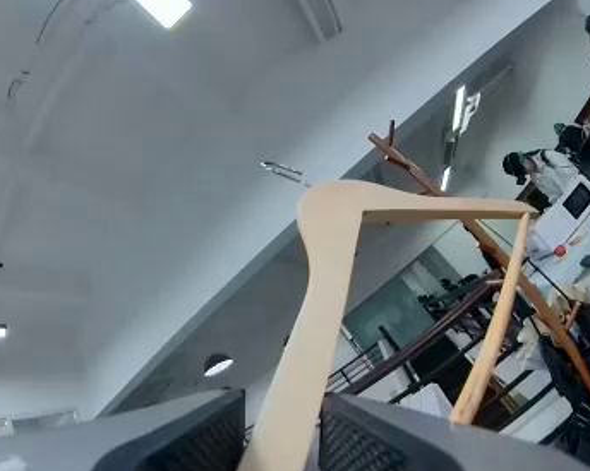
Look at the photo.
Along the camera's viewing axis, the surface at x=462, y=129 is 3.818 m out.
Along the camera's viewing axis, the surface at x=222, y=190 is 2.304 m out.
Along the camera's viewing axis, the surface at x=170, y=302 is 2.236 m out.
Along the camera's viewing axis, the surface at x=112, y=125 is 1.914 m out.
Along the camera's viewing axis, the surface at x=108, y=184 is 2.234 m out.
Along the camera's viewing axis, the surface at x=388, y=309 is 6.584 m out.
